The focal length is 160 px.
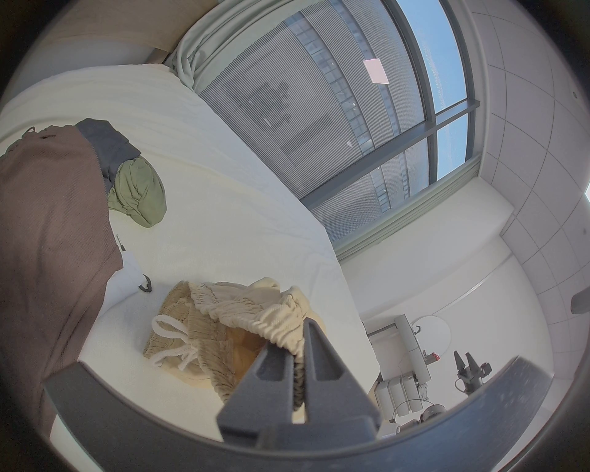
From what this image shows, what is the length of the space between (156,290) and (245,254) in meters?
0.247

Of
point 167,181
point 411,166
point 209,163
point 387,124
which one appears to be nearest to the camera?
point 167,181

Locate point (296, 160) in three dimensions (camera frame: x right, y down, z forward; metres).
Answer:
(0.021, -0.659, 1.304)

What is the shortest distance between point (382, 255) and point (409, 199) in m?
0.797

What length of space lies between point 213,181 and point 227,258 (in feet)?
0.843

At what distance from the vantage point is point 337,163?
1.390 metres

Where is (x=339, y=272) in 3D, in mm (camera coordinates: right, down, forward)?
(360, 292, 1240)

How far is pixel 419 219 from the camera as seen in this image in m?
1.828

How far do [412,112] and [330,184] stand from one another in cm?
111.7

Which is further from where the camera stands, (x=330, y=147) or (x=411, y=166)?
(x=411, y=166)

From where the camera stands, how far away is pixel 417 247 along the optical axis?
176.0 centimetres

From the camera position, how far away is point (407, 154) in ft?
4.346

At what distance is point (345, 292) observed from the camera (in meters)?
1.098

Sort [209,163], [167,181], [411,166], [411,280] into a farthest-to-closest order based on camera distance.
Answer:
[411,280] > [411,166] > [209,163] > [167,181]

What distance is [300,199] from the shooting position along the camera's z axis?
1607mm

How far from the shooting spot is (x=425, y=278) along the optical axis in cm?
160.8

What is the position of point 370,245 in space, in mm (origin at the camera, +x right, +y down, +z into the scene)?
(1017, 123, 2014)

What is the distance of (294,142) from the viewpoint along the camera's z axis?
1.185 metres

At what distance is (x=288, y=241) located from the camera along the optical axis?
70.0 centimetres

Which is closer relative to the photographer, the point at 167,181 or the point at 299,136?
the point at 167,181

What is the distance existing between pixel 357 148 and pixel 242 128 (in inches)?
39.88

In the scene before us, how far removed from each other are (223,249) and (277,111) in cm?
112.3

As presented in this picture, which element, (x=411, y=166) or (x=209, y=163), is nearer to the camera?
(x=209, y=163)
